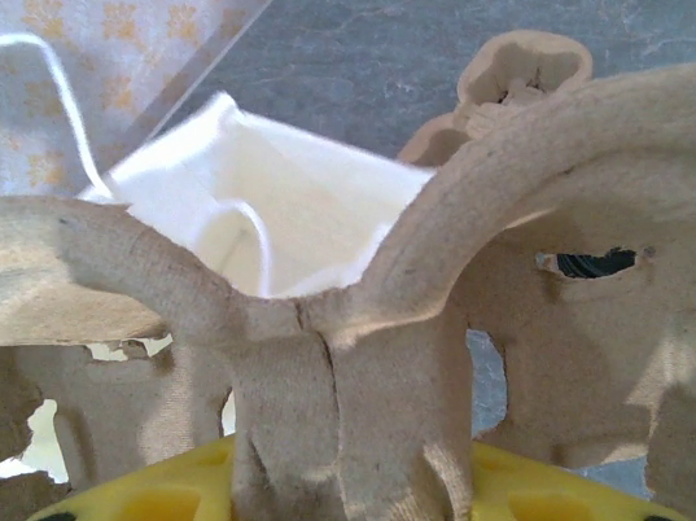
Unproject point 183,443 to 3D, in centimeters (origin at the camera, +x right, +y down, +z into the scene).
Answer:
(-3.3, 3.7, 10.0)

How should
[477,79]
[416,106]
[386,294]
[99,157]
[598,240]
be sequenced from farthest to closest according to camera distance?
[99,157] > [416,106] > [477,79] > [598,240] > [386,294]

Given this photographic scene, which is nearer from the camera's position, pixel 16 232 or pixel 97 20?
pixel 16 232

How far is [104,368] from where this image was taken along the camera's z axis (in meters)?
0.10

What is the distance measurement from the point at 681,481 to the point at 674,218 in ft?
0.17

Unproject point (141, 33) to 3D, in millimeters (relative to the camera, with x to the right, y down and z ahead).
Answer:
(-288, -318, 715)

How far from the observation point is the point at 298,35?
2.289ft

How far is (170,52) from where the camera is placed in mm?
758

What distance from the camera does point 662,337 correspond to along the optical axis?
90 mm

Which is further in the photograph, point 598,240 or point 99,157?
point 99,157

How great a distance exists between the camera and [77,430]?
0.350 feet

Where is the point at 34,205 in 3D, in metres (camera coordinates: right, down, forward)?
(-0.038, -0.007, 0.061)

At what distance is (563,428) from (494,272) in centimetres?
3.4

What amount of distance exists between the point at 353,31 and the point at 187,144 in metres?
0.50

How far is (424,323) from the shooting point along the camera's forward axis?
6.4cm

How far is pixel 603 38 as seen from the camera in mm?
530

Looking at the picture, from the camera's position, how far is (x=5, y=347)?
0.338ft

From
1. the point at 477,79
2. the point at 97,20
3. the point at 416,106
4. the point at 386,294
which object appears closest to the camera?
the point at 386,294

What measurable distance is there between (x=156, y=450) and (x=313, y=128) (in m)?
0.54

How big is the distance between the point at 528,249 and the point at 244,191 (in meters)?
0.18

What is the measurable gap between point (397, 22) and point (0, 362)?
0.64 metres

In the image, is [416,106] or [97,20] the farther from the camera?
[97,20]

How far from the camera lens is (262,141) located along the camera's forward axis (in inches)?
9.62
